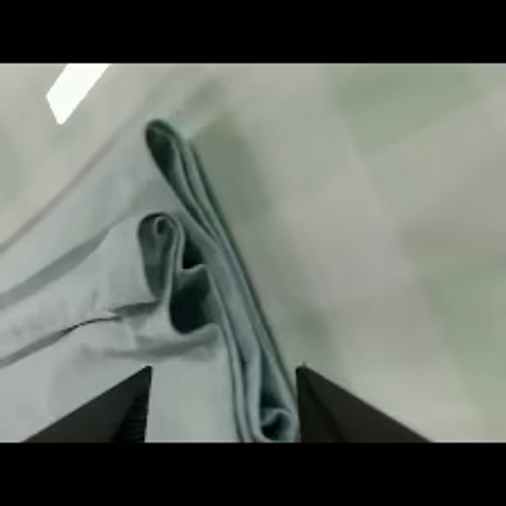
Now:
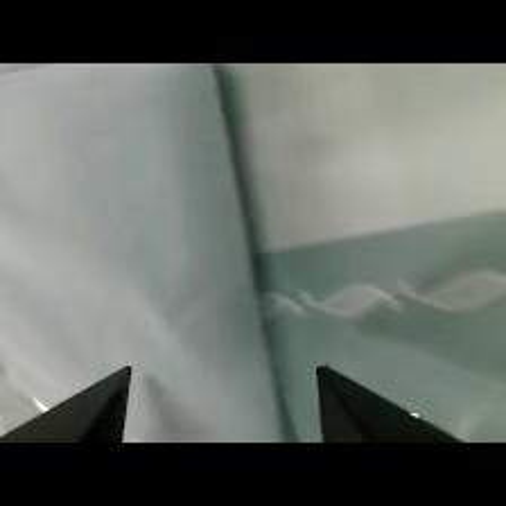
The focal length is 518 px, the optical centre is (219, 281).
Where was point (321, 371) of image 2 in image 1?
on the gripper
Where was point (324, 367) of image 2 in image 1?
on the gripper
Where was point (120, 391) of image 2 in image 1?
on the gripper
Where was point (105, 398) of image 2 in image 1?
on the gripper
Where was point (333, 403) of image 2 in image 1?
on the gripper
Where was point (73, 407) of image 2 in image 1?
on the gripper
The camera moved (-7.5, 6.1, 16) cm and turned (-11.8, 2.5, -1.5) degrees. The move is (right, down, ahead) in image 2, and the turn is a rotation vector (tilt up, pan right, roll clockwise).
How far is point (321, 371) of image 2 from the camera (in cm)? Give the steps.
Same point in image 1: it moves with the camera, so can't triangulate
Estimated depth ≈ 18.9 cm
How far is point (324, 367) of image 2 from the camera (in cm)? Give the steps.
Same point in image 1: it moves with the camera, so can't triangulate
Estimated depth ≈ 19.4 cm
